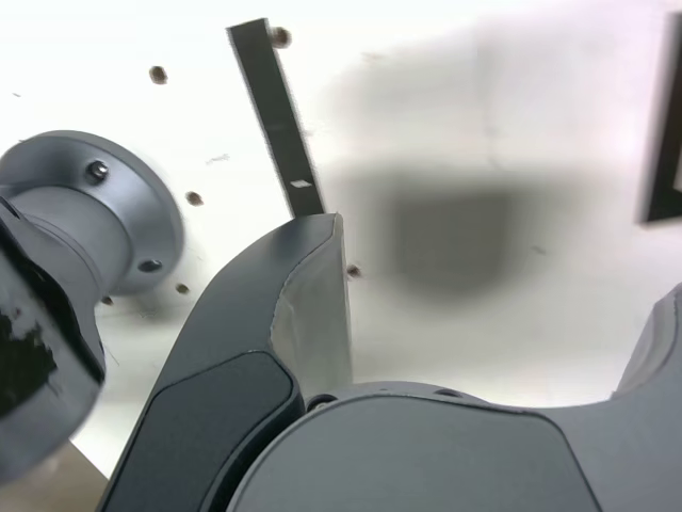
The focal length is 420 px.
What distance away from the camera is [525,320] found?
0.27 meters

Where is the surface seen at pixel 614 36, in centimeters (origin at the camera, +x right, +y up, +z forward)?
(12.1, 9.6, 18.1)

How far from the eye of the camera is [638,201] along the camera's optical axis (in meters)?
0.22

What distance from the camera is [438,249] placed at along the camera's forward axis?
0.25m

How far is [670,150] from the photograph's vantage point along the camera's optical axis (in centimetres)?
20.7

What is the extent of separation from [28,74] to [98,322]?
6.59 inches

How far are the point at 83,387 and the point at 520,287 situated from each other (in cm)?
24.7

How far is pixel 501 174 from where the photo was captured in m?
0.22

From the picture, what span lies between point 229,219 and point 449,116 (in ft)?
0.44

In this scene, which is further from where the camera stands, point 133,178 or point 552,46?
point 133,178

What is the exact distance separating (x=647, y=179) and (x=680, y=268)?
0.223 ft

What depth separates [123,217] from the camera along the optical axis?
22.2cm

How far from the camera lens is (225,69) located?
0.649 feet

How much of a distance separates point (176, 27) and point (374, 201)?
12.7cm

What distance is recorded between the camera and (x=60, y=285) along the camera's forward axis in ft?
0.58

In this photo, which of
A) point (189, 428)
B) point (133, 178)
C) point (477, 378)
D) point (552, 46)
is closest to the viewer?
point (189, 428)

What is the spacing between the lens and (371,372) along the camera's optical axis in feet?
1.01

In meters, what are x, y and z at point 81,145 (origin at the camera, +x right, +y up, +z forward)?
(-0.132, 0.057, 0.212)

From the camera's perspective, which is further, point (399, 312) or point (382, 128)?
point (399, 312)

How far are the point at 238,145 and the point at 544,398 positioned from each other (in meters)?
0.28

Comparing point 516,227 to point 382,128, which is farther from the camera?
point 516,227

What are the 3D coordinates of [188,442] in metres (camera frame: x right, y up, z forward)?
(-0.022, -0.028, 0.062)

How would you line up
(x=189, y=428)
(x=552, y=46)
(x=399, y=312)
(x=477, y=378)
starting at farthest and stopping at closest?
1. (x=477, y=378)
2. (x=399, y=312)
3. (x=552, y=46)
4. (x=189, y=428)
